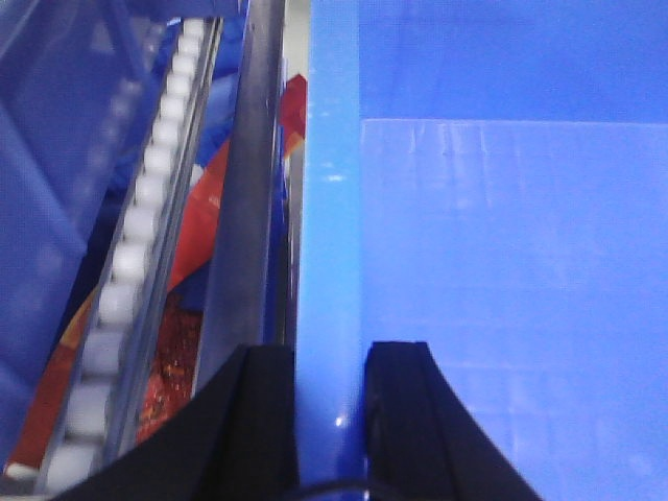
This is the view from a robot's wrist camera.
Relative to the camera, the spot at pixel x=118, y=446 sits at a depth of 305 millimetres.
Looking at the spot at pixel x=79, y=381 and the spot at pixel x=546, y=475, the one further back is the spot at pixel x=79, y=381.
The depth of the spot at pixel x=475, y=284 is 286 millimetres.
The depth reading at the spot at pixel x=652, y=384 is 271 millimetres.
